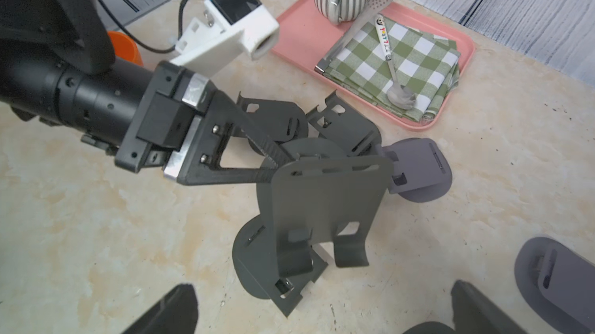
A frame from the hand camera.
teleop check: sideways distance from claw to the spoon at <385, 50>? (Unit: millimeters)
Something like 89 millimeters to the right.
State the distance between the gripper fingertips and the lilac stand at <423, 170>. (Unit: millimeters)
Looks like 250 millimeters.
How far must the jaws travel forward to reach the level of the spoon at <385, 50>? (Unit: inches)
Close to 14.0 inches.
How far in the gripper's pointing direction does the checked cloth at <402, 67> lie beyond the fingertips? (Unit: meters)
0.344 meters ahead.
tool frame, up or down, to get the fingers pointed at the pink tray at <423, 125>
To aim directly at the pink tray at <423, 125>, the end effector must shift, in its own frame, down.
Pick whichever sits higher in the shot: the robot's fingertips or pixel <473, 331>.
The robot's fingertips are higher in the shot.
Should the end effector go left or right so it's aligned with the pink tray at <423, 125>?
Right, as far as I can tell.
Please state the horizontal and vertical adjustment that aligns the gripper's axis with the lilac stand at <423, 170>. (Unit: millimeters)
The gripper should go 115 millimeters to the right and 86 millimeters down.
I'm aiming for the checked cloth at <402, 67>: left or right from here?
The answer is right.
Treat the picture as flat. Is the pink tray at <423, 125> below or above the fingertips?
The pink tray at <423, 125> appears above the fingertips in the picture.
